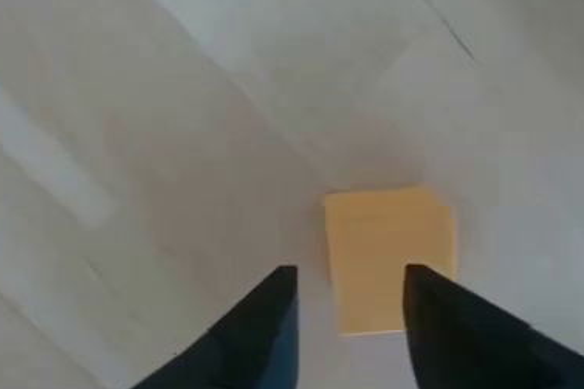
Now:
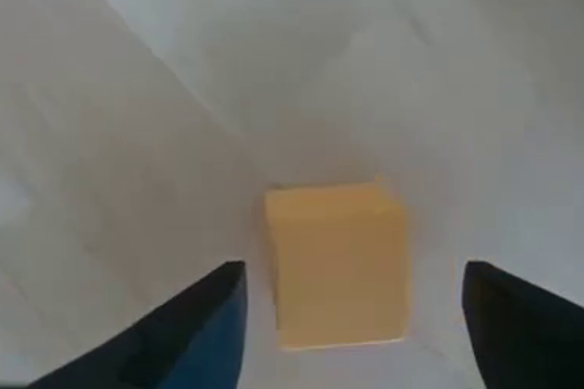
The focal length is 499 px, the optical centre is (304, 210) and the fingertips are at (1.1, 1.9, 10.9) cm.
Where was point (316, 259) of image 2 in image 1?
[370, 250]
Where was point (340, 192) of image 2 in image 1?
[389, 193]
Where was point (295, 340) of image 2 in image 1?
[350, 326]
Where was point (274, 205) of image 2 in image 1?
[329, 206]
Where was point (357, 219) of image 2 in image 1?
[406, 215]
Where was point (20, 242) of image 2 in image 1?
[106, 242]
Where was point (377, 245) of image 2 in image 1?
[424, 238]
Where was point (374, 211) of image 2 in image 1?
[421, 208]
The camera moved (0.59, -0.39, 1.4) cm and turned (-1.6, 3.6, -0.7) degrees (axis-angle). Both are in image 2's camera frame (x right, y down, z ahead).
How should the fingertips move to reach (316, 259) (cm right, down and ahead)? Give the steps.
In image 1: (370, 250)
Lens distortion: small
Corrected for the turn = (370, 250) rotated by (1.6, -3.6, 0.7) degrees = (338, 236)
Shift in y = 236 - 259 = -23 px
Pixels from centre = 236 - 210 = 26 px
Depth = (focal length * move down - pixels from centre * move ahead) / shift = (499 * (-0.39) - 26 * 1.4) / (-23) = (-194.61 - 36.4) / (-23) = -231.01 / (-23) = 10.0 cm
Right of the camera = (x - centre x) * depth / focal length = (316 - 304) * 10.0 / 499 = 0.2 cm
Down from the camera = (y - centre y) * depth / focal length = (259 - 210) * 10.0 / 499 = 1.0 cm
Offset = (right, down, depth) - fingertips = (0.2, 1.0, 10.0) - (1.1, 1.9, 10.9) = (-0.9, -0.9, -0.9) cm
Between the fingers? maybe
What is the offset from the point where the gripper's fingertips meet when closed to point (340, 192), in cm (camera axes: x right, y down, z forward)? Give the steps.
In image 1: (389, 193)
Lens distortion: small
Corrected for the turn = (389, 193) rotated by (1.6, -3.6, 0.7) degrees = (357, 180)
Shift in x = 357 - 340 = 17 px
Pixels from centre = 357 - 304 = 53 px
Depth = (focal length * move right - pixels from centre * move ahead) / shift = (499 * 0.59 - 53 * 1.4) / 17 = (294.41 - 74.2) / 17 = 220.21 / 17 = 13.0 cm
Right of the camera = (x - centre x) * depth / focal length = (340 - 304) * 13.0 / 499 = 0.9 cm
Down from the camera = (y - centre y) * depth / focal length = (192 - 210) * 13.0 / 499 = -0.5 cm
Offset = (right, down, depth) - fingertips = (0.9, -0.5, 13.0) - (1.1, 1.9, 10.9) = (-0.2, -2.4, 2.1) cm
Between the fingers? no
